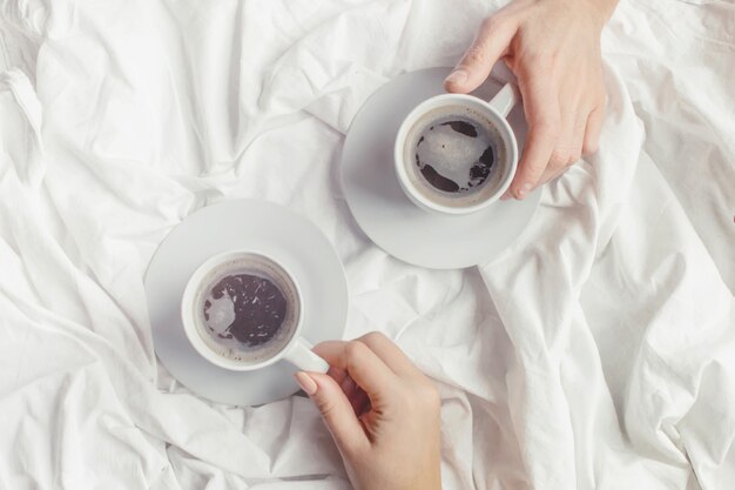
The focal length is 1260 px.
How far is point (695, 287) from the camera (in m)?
0.907
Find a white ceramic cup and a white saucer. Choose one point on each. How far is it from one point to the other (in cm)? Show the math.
White ceramic cup: pixel (207, 351), depth ≈ 84.6 cm
White saucer: pixel (242, 235), depth ≈ 90.9 cm
Difference across the image ≈ 8.0 cm
Depth difference = 90.9 − 84.6 = 6.3 cm
Straight-line distance = √(difference across the image² + depth difference²) = √(8.0² + 6.3²) = 10.2 cm
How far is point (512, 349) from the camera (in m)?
0.911
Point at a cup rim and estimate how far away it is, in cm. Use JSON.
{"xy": [194, 329], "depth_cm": 85.5}
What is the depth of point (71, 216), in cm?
89.0
